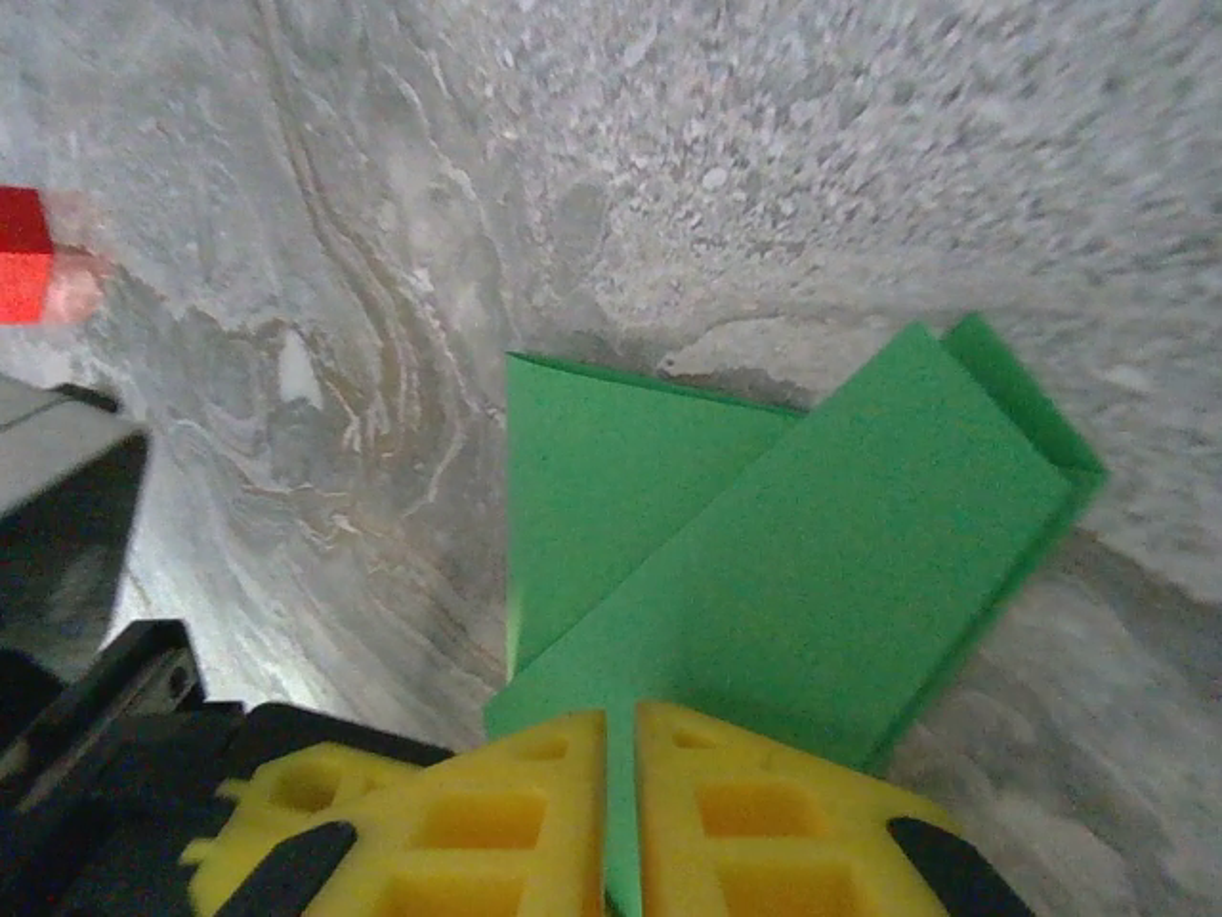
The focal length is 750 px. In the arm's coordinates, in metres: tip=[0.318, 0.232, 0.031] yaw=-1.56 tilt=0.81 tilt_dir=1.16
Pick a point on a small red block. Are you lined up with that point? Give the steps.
Small red block: pixel (27, 253)
Spot straight below the gripper: (668, 716)
Offset right in the picture ≈ -0.332 m
Offset up in the picture ≈ 0.095 m
Picture right, in the arm's axes = (cos(yaw), sin(yaw)) = (cos(-1.56), sin(-1.56)) = (0.011, -1.000)
Picture up, in the arm's axes = (-sin(yaw), cos(yaw)) = (1.000, 0.011)
Move = offset right × picture right + offset up × picture up = -0.332 × (0.011, -1.000) + 0.095 × (1.000, 0.011) = (0.091, 0.333) m
Goal = tip + move = (0.318, 0.232) + (0.091, 0.333) = (0.409, 0.565) m
Distance to move = √(0.091² + 0.333²) = 0.345 m
Lined up (within 0.02 m)? 0.345 ≥ 0.02, so no
